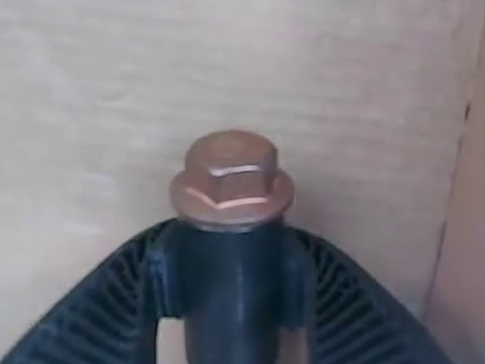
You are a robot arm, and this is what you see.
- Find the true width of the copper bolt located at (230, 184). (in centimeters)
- I'd put it at 2 centimeters.
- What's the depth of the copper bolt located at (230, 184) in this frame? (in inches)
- The camera is 4 inches from the copper bolt located at (230, 184).
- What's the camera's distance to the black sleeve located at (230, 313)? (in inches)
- 4 inches or so.
